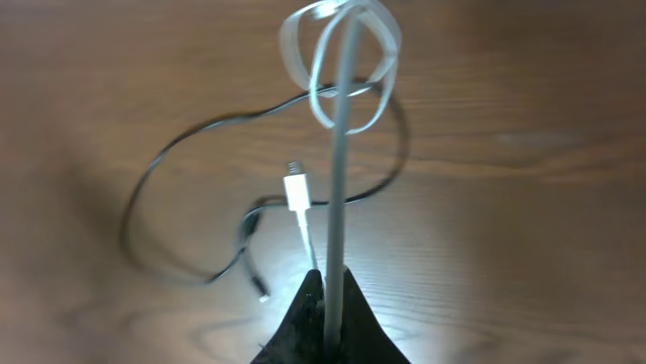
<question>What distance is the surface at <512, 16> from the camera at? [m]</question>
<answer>0.338 m</answer>
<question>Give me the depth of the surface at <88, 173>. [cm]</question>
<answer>44.7 cm</answer>
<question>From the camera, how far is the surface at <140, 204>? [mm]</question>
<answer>436 mm</answer>
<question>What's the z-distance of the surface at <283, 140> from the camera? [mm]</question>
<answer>394 mm</answer>
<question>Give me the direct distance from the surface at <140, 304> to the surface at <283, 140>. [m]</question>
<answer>0.304 m</answer>
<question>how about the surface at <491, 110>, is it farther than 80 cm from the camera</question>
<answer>no</answer>
